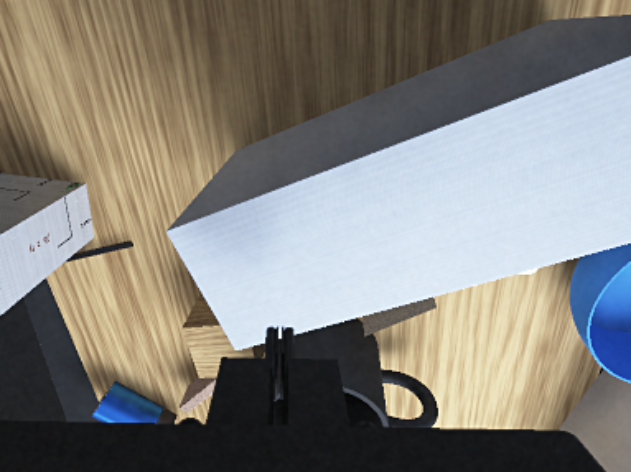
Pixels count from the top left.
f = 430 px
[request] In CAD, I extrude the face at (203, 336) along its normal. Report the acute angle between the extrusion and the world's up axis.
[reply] 1°
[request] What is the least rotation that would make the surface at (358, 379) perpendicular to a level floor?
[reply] 0°
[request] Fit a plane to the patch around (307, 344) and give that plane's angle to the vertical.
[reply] 0°
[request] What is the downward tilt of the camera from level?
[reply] 66°
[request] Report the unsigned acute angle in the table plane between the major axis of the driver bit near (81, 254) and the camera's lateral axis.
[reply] 14°
